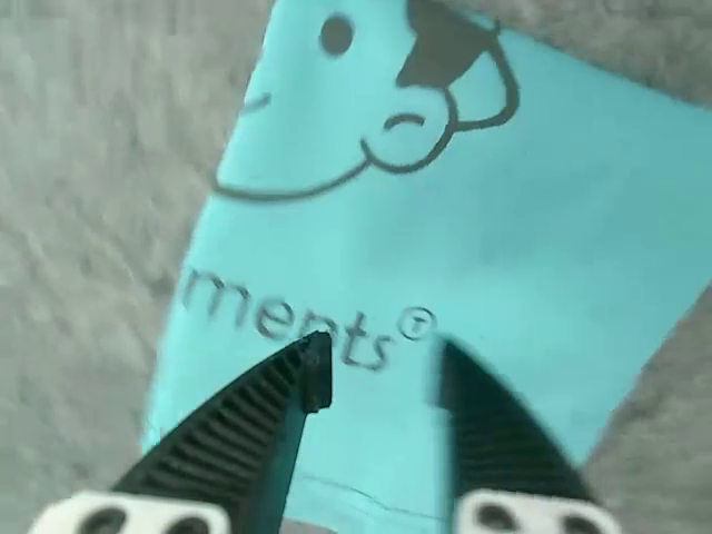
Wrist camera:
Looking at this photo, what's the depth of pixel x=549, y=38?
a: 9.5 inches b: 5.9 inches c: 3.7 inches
b: 5.9 inches
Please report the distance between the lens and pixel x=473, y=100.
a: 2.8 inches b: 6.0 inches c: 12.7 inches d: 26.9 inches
b: 6.0 inches
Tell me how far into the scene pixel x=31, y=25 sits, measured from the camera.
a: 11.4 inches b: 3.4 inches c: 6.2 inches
c: 6.2 inches
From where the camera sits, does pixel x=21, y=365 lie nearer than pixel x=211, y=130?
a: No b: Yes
a: No
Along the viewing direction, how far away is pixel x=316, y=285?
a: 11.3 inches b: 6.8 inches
b: 6.8 inches
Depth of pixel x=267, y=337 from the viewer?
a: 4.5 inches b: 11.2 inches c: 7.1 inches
c: 7.1 inches
